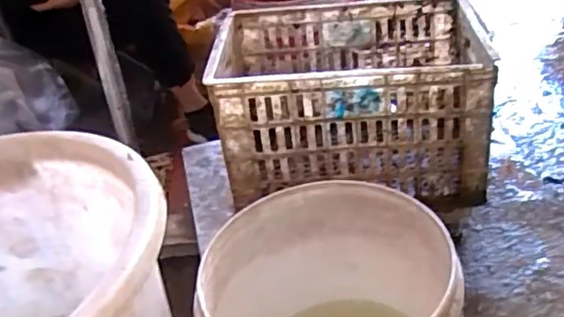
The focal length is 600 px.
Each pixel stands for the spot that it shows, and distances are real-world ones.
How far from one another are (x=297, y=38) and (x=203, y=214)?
0.426 meters

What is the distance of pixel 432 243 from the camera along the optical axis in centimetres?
81.1

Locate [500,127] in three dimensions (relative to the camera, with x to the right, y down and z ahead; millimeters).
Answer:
(580, -82, 1544)

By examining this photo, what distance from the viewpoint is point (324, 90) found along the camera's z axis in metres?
1.013

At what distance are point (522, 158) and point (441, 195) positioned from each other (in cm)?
42.2

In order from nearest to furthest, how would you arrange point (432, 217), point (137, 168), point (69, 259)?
point (137, 168)
point (432, 217)
point (69, 259)

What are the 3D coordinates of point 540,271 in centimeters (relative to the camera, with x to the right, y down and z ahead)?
(49.8, 21.6, 113.8)

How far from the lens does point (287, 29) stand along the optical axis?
1301mm

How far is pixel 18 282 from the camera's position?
0.911m

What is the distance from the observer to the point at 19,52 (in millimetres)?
1587

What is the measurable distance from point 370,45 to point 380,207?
1.938 feet

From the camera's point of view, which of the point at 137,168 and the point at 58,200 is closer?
the point at 137,168

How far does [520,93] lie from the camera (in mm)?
1670

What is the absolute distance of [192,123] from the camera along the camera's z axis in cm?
171.1

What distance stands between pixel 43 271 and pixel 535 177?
1.043m

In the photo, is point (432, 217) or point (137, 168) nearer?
point (137, 168)

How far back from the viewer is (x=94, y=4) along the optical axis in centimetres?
102.9

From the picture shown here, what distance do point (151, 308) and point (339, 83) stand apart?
49.6 centimetres

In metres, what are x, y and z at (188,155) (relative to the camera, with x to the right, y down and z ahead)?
(-0.212, -0.011, 1.438)

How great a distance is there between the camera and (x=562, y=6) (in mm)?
2188

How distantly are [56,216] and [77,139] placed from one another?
136mm

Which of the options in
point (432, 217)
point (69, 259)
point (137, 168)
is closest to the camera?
point (137, 168)
